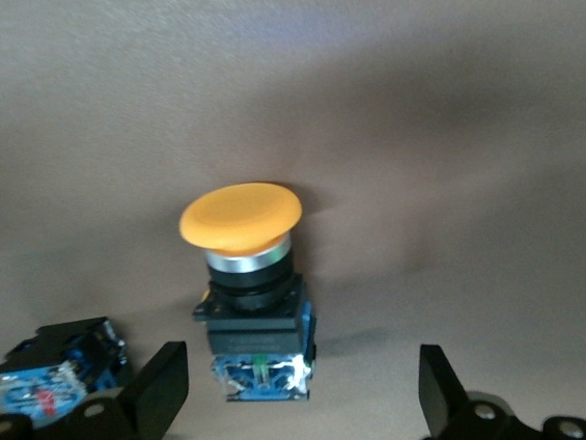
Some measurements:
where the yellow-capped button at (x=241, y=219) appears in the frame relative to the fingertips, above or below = above
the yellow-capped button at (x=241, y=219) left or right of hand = left
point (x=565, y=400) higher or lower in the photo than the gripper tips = lower
